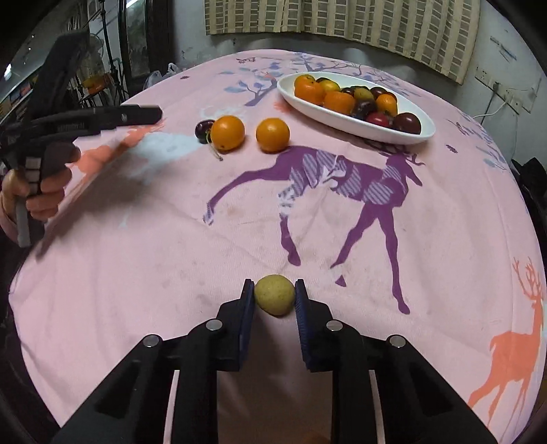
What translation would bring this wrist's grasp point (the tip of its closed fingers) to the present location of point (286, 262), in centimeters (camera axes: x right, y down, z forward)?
(0.7, -1.7, 1.1)

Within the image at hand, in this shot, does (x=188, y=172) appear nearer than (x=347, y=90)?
Yes

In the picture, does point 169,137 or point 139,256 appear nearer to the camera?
point 139,256

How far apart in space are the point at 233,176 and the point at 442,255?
20.1 centimetres

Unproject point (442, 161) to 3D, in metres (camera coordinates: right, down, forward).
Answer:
(0.241, -0.103, 0.218)

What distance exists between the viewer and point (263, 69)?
0.398 m

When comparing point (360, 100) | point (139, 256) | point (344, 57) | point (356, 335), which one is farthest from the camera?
point (344, 57)

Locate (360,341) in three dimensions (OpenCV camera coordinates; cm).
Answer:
(3.2, 4.1, 6.7)

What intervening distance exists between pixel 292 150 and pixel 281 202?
72mm

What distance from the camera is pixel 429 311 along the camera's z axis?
0.372ft

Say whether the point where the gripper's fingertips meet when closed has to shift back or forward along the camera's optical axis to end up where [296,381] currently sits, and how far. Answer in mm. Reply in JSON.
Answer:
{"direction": "back", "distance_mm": 33}

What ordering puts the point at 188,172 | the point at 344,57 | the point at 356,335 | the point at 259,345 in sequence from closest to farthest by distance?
1. the point at 356,335
2. the point at 259,345
3. the point at 188,172
4. the point at 344,57

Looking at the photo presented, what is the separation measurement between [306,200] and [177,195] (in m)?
0.115

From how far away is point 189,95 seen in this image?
0.312 meters

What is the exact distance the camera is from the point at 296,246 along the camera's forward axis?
0.147m

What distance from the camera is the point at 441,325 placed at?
106 millimetres

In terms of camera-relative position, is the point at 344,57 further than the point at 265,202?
Yes

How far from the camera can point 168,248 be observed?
14.3cm

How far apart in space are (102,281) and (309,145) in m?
0.238

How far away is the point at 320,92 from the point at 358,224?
206 millimetres

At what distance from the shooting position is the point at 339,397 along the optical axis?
0.045 meters

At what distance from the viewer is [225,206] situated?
168mm

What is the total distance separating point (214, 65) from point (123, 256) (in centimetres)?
58.6

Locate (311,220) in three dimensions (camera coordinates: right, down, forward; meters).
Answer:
(0.028, -0.010, 0.160)

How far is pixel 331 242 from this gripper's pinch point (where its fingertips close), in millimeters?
53

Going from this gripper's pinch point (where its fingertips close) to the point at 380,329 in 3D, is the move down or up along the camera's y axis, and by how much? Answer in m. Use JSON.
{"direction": "down", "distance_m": 0.024}

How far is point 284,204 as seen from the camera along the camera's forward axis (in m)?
0.168
